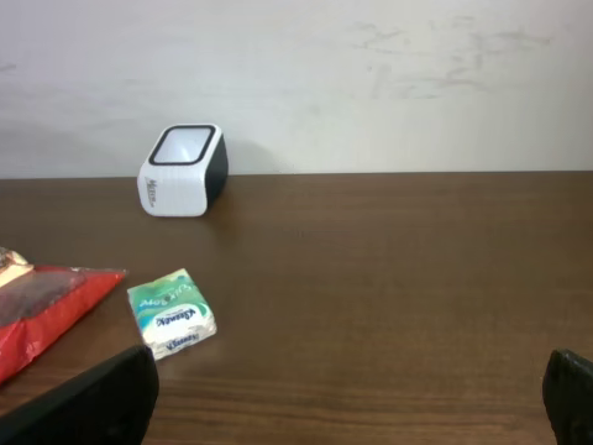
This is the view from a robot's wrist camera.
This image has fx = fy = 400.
sideways offset of the red bag at x=12, y=320 from fingertips:
26.3 cm left
the red bag at x=12, y=320 distance from viewpoint:
31.0 cm
